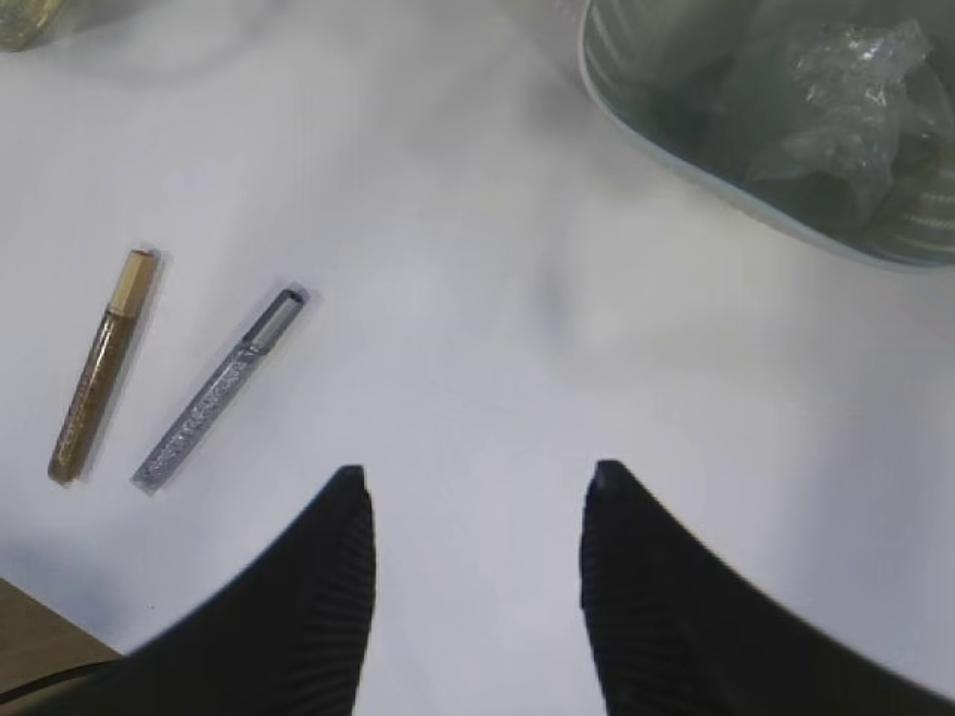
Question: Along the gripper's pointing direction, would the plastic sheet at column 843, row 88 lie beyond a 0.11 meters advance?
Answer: Yep

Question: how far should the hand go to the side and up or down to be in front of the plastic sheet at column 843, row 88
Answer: 0.136 meters right; 0.043 meters up

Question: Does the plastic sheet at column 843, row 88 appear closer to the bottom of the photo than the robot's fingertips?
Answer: Nope

